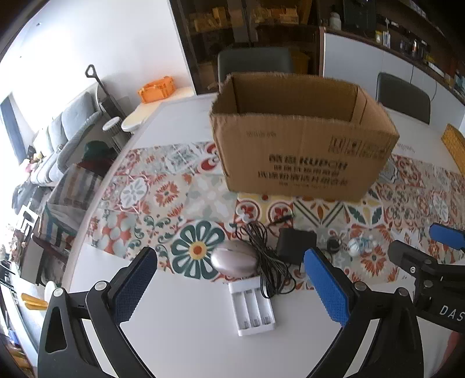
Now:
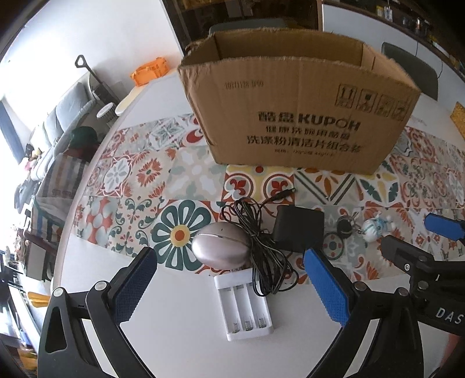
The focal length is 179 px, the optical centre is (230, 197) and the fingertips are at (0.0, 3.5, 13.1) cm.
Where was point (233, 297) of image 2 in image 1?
[243, 300]
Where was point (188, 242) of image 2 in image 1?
[205, 256]
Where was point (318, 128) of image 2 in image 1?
[314, 167]
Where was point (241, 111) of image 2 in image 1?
[256, 153]
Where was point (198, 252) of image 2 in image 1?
[217, 263]
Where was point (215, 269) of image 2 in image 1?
[229, 278]
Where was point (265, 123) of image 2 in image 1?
[274, 163]
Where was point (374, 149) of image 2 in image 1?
[359, 182]
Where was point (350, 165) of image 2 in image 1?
[340, 194]
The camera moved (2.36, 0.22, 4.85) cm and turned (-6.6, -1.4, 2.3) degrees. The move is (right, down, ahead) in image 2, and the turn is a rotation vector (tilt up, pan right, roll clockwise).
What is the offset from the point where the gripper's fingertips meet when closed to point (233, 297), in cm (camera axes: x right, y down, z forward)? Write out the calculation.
Same point in image 1: (243, 300)
Lens distortion: too large to triangulate
Depth ~ 16.3 cm
Right of the camera ~ 0.3 cm
Down from the camera ~ 10.2 cm
Offset = (right, down, depth) - fingertips = (0.3, 10.2, 16.3) - (0.0, 3.5, 13.1) = (0.3, 6.7, 3.2) cm
Would the fingertips close on that exact spot? no
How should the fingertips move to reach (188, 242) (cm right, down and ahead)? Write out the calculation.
Same point in image 1: (205, 256)
Lens distortion: small
With the camera's turn undone = (205, 256) rotated by (6.6, 1.4, -2.3) degrees = (212, 235)
Disparity in x = 212 - 188 = 24 px
Pixels from centre = 212 - 230 = -18 px
Depth = (focal length * move right - pixels from centre * move ahead) / disparity = (179 * 2.36 - (-18) * 4.85) / 24 = (422.44 - (-87.3)) / 24 = 509.74 / 24 = 21.2 cm
Right of the camera ~ -5.2 cm
Down from the camera ~ 5.5 cm
Offset = (right, down, depth) - fingertips = (-5.2, 5.5, 21.2) - (0.0, 3.5, 13.1) = (-5.2, 2.0, 8.1) cm
Would the fingertips close on that exact spot? no
